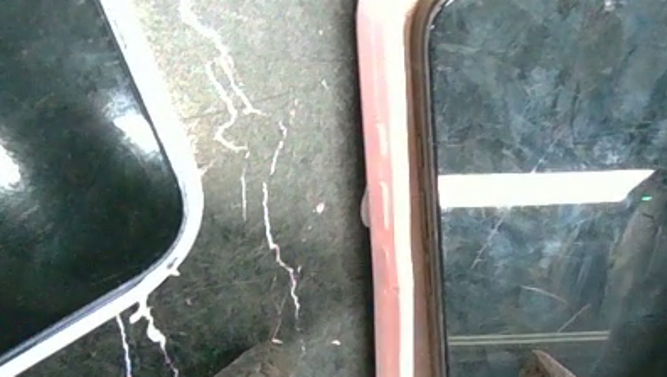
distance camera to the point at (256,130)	0.14 metres
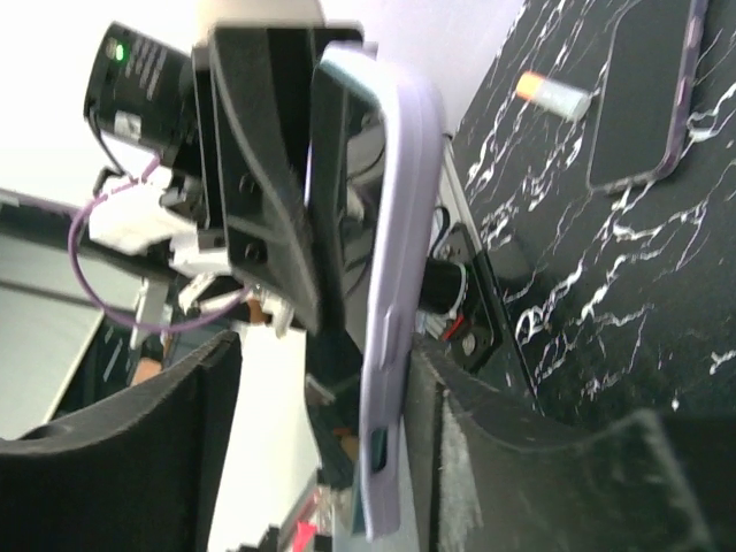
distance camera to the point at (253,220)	0.21 metres
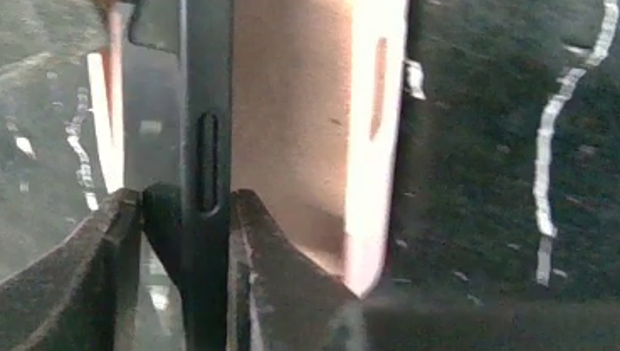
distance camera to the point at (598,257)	0.13 metres
